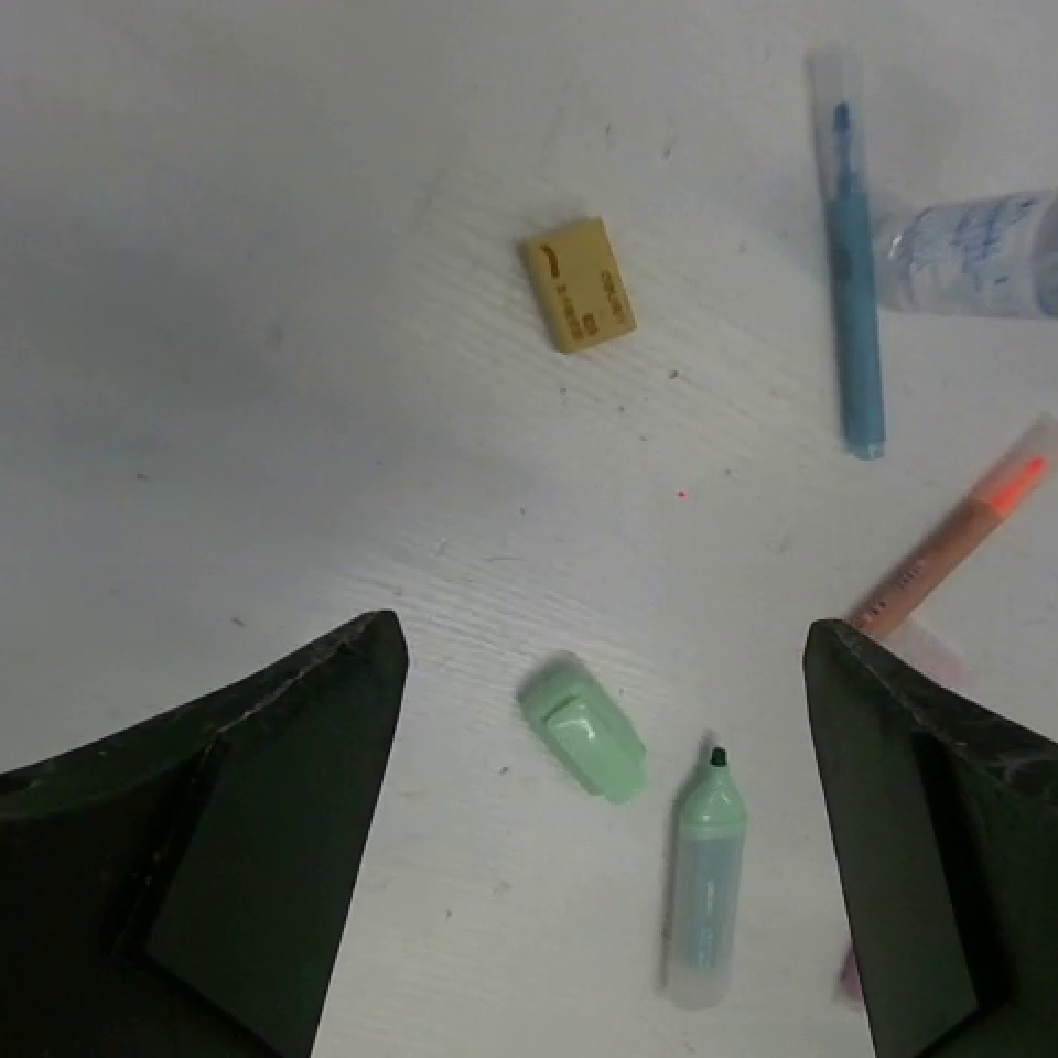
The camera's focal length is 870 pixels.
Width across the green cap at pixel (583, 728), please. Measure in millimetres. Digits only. 25
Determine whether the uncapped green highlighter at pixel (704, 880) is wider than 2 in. no
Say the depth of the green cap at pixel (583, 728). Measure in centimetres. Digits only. 27
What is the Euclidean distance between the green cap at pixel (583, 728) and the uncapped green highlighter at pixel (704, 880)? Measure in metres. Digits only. 0.08
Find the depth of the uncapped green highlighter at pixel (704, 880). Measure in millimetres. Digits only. 301
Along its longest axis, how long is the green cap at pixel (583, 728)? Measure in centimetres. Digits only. 5
